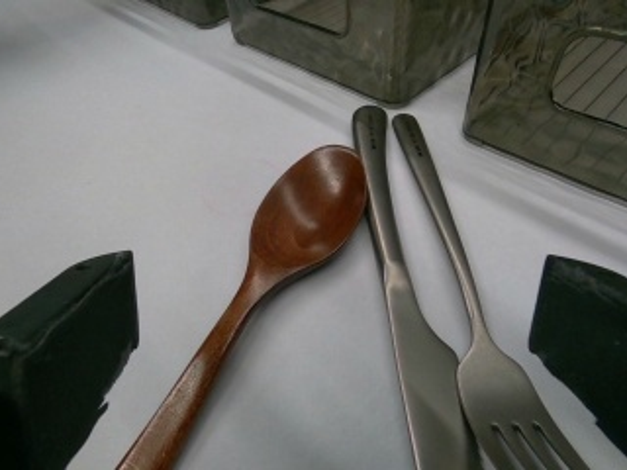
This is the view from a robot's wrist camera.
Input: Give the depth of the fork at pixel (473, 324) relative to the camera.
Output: 14.4 centimetres
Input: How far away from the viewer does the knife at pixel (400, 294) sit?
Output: 15.3 centimetres
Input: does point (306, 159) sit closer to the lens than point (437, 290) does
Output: No
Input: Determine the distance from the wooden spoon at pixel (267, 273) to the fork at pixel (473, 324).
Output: 7.2 centimetres
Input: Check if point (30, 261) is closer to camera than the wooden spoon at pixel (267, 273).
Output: No
